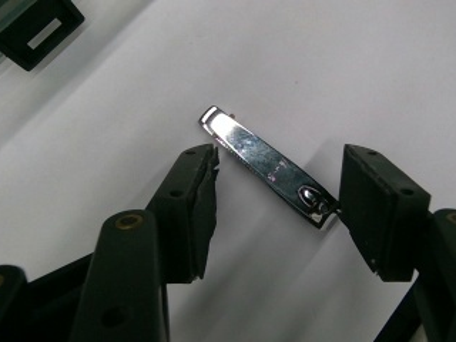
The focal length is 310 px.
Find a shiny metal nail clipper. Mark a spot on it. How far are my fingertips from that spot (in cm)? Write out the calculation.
Where the fingertips would meet: at (287, 176), depth: about 11.2 cm
Shiny metal nail clipper: at (264, 164), depth: about 10.5 cm
Forward = object depth - fingertip depth = 10.5 - 11.2 = -0.7 cm
Right of the fingertips: about -0.8 cm
Down from the fingertips: about -0.4 cm
Straight-line distance = sqrt(forward^2 + right^2 + down^2) = sqrt((-0.7)^2 + (-0.8)^2 + (-0.4)^2) = 1.1 cm
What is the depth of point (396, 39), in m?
0.125
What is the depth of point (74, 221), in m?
0.103
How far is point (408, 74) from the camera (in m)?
0.124
